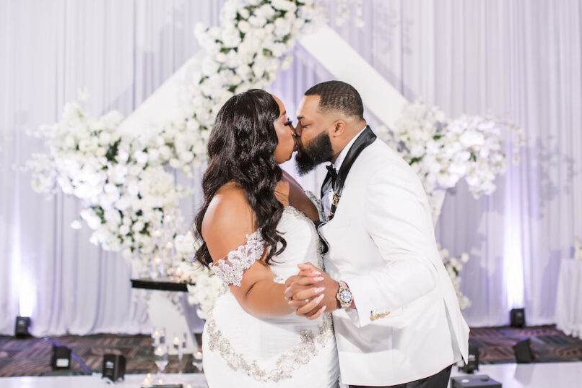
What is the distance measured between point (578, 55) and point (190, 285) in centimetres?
568

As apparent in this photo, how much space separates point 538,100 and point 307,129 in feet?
19.1

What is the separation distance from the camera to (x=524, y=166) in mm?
7075

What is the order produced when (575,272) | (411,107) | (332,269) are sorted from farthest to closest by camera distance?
1. (575,272)
2. (411,107)
3. (332,269)

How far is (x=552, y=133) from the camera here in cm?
715

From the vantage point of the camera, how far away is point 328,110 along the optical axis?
2208 mm

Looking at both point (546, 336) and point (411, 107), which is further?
point (546, 336)

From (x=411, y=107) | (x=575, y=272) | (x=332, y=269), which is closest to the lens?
(x=332, y=269)

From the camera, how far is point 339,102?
2200 mm

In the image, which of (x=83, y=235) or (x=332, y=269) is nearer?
(x=332, y=269)

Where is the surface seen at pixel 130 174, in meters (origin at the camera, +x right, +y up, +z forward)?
(-1.23, 0.15, 4.57)

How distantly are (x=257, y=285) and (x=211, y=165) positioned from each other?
0.45 m

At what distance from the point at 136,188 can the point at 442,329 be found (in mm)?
3065

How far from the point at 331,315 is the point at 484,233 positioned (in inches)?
212

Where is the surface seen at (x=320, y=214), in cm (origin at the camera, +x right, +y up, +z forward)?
(12, -8, 238)

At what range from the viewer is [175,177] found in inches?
264

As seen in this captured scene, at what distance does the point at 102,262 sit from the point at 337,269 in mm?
5173

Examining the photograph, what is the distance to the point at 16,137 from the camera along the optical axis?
674 centimetres

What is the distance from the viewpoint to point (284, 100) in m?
6.81

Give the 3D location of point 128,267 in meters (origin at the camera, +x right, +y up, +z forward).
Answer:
(-1.80, -0.82, 6.65)

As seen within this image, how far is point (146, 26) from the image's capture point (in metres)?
6.83

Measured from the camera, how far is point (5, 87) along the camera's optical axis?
22.2 feet

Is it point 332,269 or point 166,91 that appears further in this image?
point 166,91
